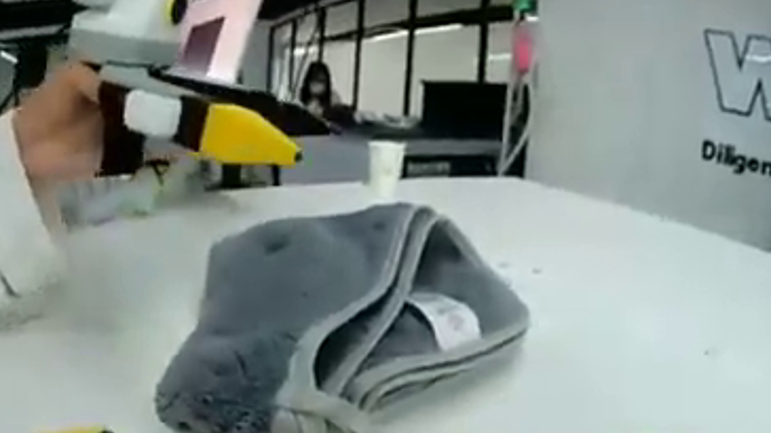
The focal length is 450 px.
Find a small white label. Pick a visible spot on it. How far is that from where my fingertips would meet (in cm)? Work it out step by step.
Where the fingertips would meet: at (396, 422), depth ≈ 12.8 cm
Small white label: at (442, 319), depth ≈ 23.6 cm
Forward = object depth - fingertip depth = 23.6 - 12.8 = 10.8 cm
Right of the fingertips ≈ 3.4 cm
Down from the fingertips ≈ -1.2 cm
Distance = √(forward² + right² + down²) = √(10.8² + 3.4² + (-1.2)²) = 11.4 cm
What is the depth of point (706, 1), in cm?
166.5
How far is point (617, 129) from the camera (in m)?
2.300
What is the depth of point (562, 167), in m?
2.603
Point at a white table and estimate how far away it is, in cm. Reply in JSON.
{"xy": [672, 347], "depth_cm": 28.8}
